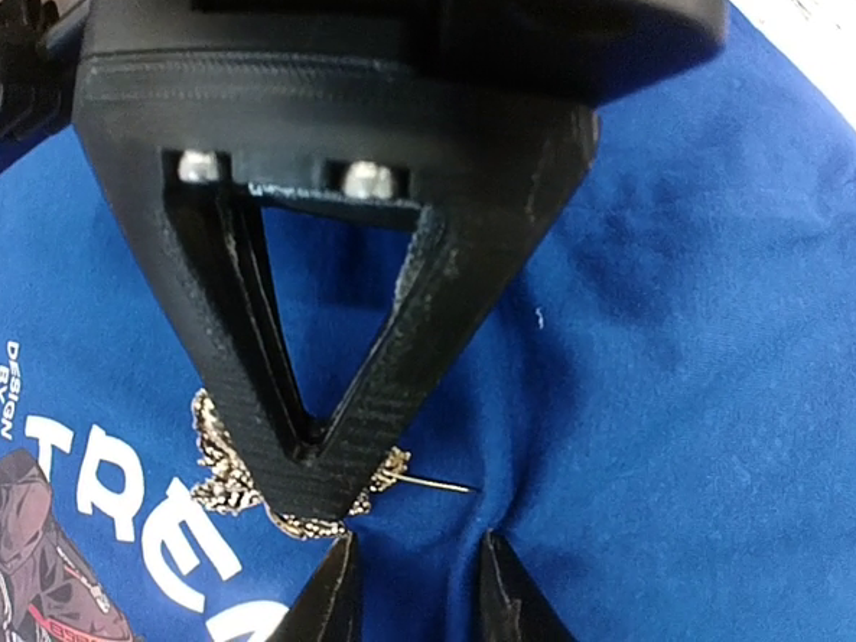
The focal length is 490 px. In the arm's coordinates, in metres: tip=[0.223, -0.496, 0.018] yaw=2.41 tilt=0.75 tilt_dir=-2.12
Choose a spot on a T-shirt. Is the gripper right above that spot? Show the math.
T-shirt: pixel (653, 417)
Going straight down, the gripper lands at: (425, 552)
Offset right in the image ≈ 0.052 m
Offset up in the image ≈ 0.028 m
Image right, in the arm's axes = (cos(yaw), sin(yaw)) = (cos(2.41), sin(2.41)) = (-0.744, 0.668)
Image up, in the arm's axes = (-sin(yaw), cos(yaw)) = (-0.668, -0.744)
Move = offset right · image right + offset up · image up = 0.052 · (-0.744, 0.668) + 0.028 · (-0.668, -0.744) = (-0.057, 0.014) m
New position = tip + move = (0.223, -0.496) + (-0.057, 0.014) = (0.166, -0.482) m
Length of the move = √((-0.057)² + 0.014²) = 0.059 m
Lined up (within 0.02 m)? 0.059 ≥ 0.02, so no
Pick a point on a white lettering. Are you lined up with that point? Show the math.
White lettering: pixel (178, 511)
Going straight down, the gripper lands at: (425, 552)
Offset right in the image ≈ -0.068 m
Offset up in the image ≈ 0.005 m
Image right, in the arm's axes = (cos(yaw), sin(yaw)) = (cos(2.41), sin(2.41)) = (-0.744, 0.668)
Image up, in the arm's axes = (-sin(yaw), cos(yaw)) = (-0.668, -0.744)
Move = offset right · image right + offset up · image up = -0.068 · (-0.744, 0.668) + 0.005 · (-0.668, -0.744) = (0.047, -0.049) m
New position = tip + move = (0.223, -0.496) + (0.047, -0.049) = (0.270, -0.545) m
Length of the move = √(0.047² + (-0.049)²) = 0.068 m
Lined up (within 0.02 m)? 0.068 ≥ 0.02, so no
